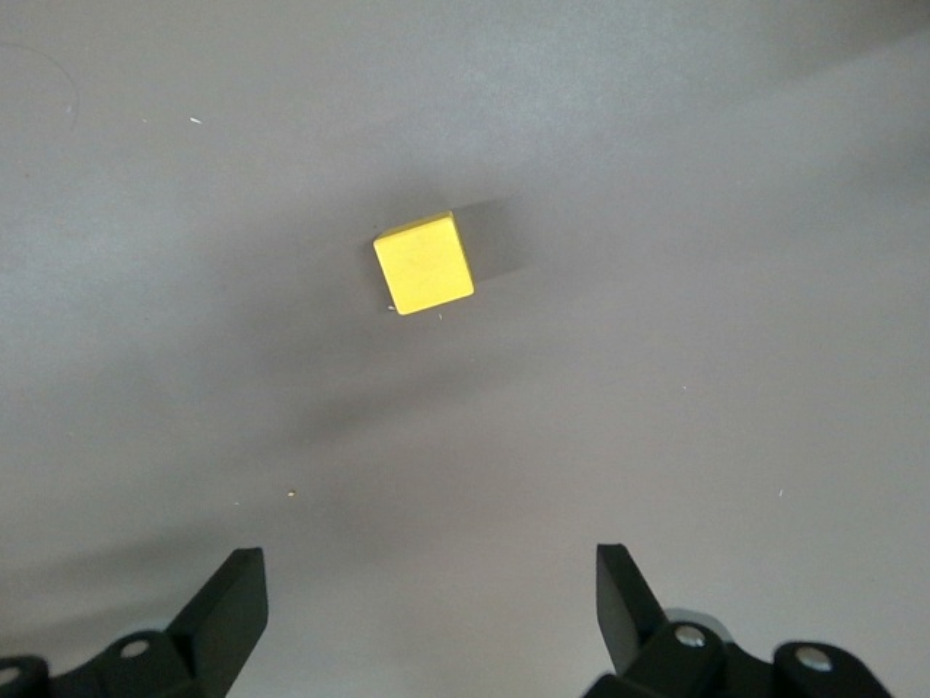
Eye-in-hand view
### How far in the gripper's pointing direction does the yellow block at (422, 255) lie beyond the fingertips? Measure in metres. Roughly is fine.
roughly 0.19 m

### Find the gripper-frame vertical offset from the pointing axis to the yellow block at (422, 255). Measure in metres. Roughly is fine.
up by 0.10 m

